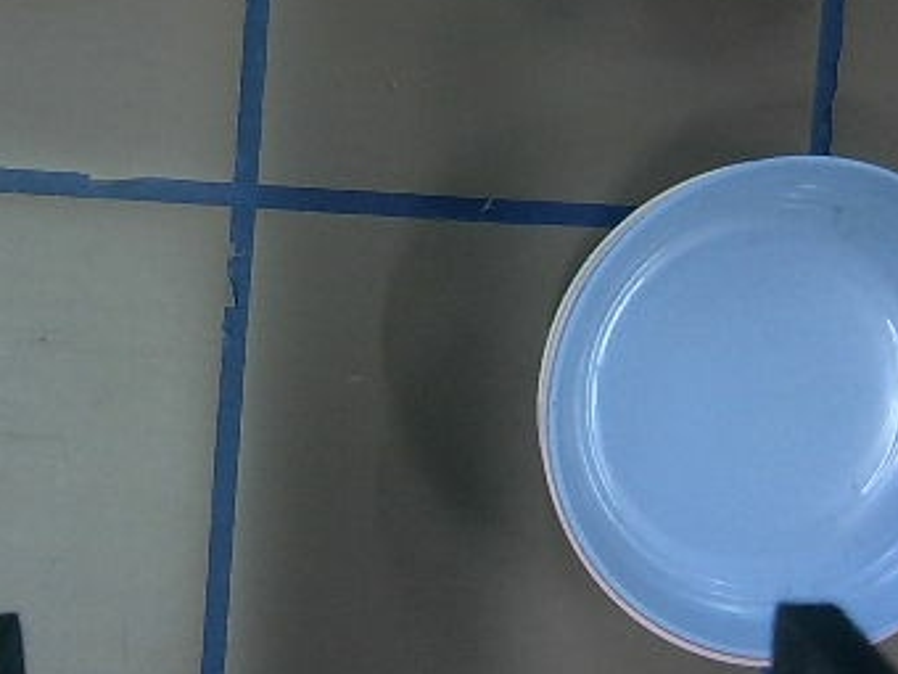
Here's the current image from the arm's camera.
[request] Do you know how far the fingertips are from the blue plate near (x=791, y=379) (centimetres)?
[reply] It's 40.5 centimeters.
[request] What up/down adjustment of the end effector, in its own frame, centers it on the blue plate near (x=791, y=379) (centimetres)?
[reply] It's 5.8 centimeters down in the gripper's frame.
